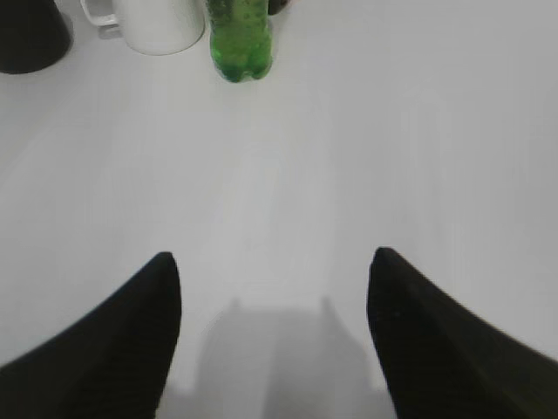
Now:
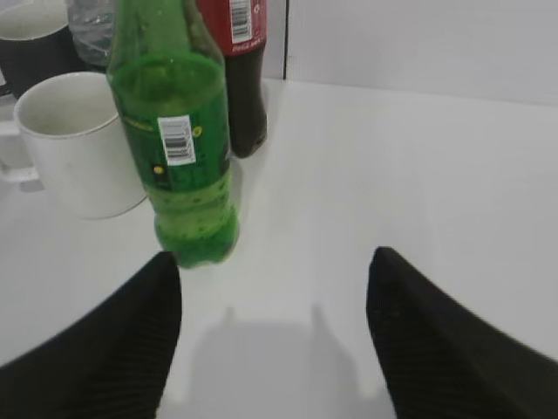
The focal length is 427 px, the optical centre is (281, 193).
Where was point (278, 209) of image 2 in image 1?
[302, 43]
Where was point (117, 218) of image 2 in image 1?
[180, 51]
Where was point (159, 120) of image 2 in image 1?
out of view
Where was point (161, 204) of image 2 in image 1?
[218, 22]
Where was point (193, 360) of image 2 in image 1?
[247, 126]
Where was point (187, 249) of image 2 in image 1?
[236, 63]
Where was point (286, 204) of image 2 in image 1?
[308, 40]
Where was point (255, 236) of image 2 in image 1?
[285, 60]
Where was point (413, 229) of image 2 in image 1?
[407, 52]
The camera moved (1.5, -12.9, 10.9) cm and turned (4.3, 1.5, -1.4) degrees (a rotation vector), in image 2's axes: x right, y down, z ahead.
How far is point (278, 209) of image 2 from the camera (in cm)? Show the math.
In image 1: (302, 43)
Lens distortion: small
Corrected for the turn = (302, 43) rotated by (-4.3, -1.5, 1.4) degrees = (294, 79)
Disparity in y = 79 - 209 = -130 px
Pixels from centre = 79 - 193 = -114 px
Depth = (focal length × move down - pixels from centre × move ahead) / disparity = (427 × (-12.9) - (-114) × 10.9) / (-130) = (-5508.3 - (-1242.6)) / (-130) = -4265.7 / (-130) = 32.8 cm
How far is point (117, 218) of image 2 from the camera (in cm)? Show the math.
In image 1: (180, 51)
Lens distortion: small
Corrected for the turn = (180, 51) rotated by (-4.3, -1.5, 1.4) degrees = (174, 83)
Disparity in y = 83 - 218 = -135 px
Pixels from centre = 83 - 193 = -110 px
Depth = (focal length × move down - pixels from centre × move ahead) / disparity = (427 × (-12.9) - (-110) × 10.9) / (-135) = (-5508.3 - (-1199)) / (-135) = -4309.3 / (-135) = 31.9 cm
